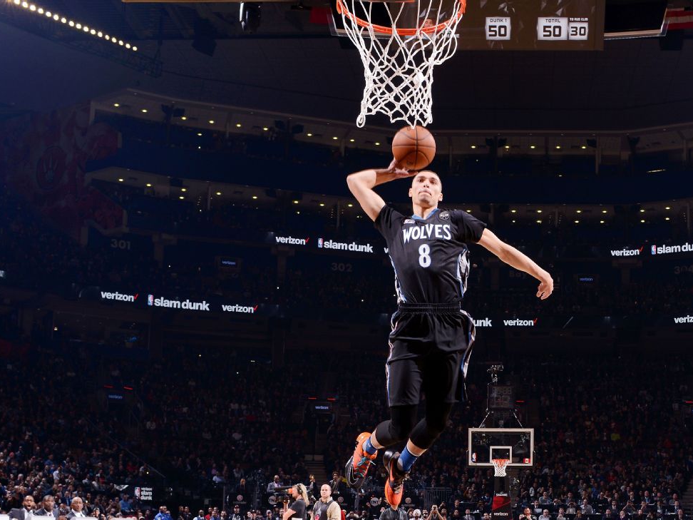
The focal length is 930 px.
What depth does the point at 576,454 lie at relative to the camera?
3662 centimetres

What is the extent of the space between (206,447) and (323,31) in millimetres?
17065

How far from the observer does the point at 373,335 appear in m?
46.6

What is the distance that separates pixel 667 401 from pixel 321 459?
15.1 metres

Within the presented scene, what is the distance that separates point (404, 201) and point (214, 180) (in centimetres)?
942

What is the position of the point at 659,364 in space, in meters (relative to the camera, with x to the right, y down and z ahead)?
(14.38, 4.79, 42.19)

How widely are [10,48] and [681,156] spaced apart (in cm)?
3144

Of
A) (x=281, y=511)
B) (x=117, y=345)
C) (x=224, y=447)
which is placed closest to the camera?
(x=281, y=511)

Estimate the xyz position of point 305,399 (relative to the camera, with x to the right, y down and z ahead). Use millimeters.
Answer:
(-1799, 6125, 41095)

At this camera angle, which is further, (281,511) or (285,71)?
(285,71)

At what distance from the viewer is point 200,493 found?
29571 mm

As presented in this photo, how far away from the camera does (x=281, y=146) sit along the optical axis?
151 feet

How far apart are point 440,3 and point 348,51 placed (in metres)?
25.1

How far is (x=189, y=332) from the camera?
44925 millimetres

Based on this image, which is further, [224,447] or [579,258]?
[579,258]

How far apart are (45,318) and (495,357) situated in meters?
20.7

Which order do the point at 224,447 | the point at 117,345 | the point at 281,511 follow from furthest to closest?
the point at 117,345 > the point at 224,447 > the point at 281,511

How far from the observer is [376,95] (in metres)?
10.3

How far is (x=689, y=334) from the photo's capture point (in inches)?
1731

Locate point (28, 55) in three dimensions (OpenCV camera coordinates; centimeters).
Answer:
(-1264, -813, 3759)

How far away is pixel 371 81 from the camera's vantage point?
10584 mm

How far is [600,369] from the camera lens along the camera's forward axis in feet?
139

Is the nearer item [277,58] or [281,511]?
[281,511]
